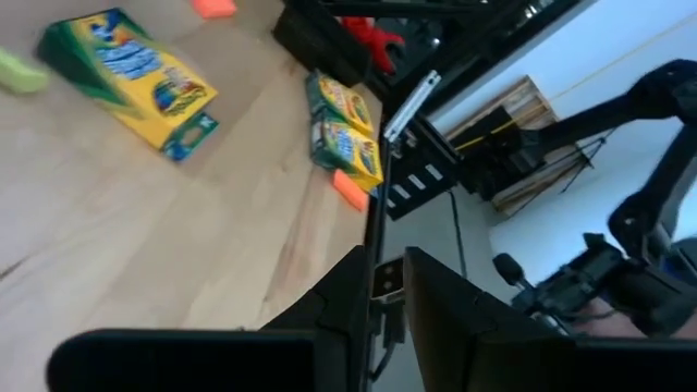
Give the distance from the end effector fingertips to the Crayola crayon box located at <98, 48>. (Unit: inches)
About 10.6in
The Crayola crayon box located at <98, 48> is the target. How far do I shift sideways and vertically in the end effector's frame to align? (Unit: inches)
Left: 7.6in; up: 2.8in
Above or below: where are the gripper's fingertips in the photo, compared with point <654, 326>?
Above
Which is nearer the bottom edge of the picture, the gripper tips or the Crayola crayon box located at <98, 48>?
The gripper tips
